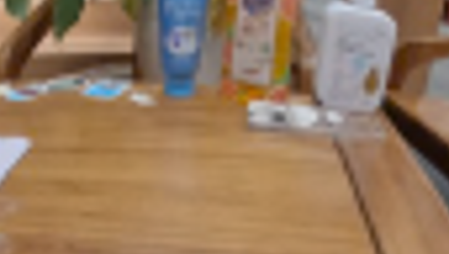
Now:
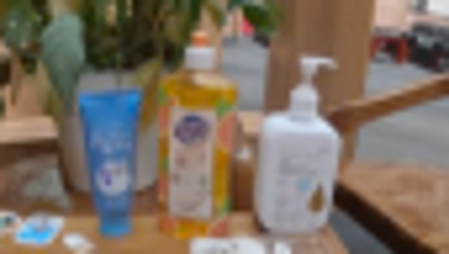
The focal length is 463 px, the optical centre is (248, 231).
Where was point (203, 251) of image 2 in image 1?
[258, 109]
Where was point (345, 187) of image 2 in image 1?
[409, 114]
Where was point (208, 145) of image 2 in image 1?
[272, 15]
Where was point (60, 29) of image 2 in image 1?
out of view
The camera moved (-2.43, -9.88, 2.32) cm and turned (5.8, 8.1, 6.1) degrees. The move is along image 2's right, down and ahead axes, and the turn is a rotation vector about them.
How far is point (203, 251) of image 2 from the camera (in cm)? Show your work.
Match in image 1: (258, 109)
Lens distortion: small
Corrected for the turn = (258, 109) rotated by (-5.8, -8.1, -6.1) degrees = (182, 160)
Disparity in y = 160 - 251 = -91 px
Pixels from centre = 160 - 231 = -71 px
Depth = (focal length * move down - pixels from centre * move ahead) / disparity = (463 * (-9.88) - (-71) * 2.32) / (-91) = (-4574.44 - (-164.72)) / (-91) = -4409.72 / (-91) = 48.5 cm
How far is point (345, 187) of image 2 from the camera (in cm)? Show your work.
Match in image 1: (409, 114)
Lens distortion: too large to triangulate
Depth by eye: about 114.7 cm
